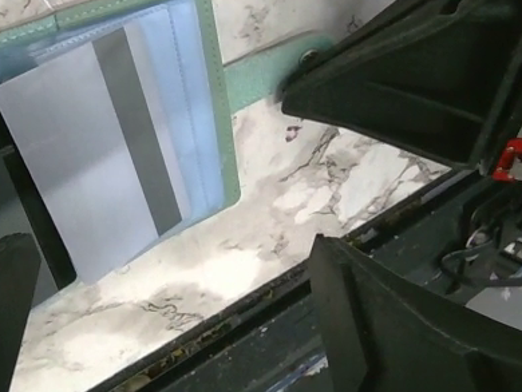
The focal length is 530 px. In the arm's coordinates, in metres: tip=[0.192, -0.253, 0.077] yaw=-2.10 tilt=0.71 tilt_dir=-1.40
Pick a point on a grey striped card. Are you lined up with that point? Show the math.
Grey striped card: at (91, 156)
Where the gripper would land if it went straight down: (97, 183)
Gap right in the image ≈ -0.001 m
Gap up in the image ≈ 0.011 m
Image right, in the arm's axes = (cos(yaw), sin(yaw)) = (cos(-2.10), sin(-2.10)) = (-0.505, -0.863)
Image up, in the arm's axes = (-sin(yaw), cos(yaw)) = (0.863, -0.505)
Move = gap right × image right + gap up × image up = -0.001 × (-0.505, -0.863) + 0.011 × (0.863, -0.505) = (0.010, -0.005) m
Target = tip + move = (0.192, -0.253) + (0.010, -0.005) = (0.202, -0.258) m
Distance to move = √(0.010² + (-0.005)²) = 0.011 m
Lined up (within 0.02 m)? 0.011 < 0.02, so yes
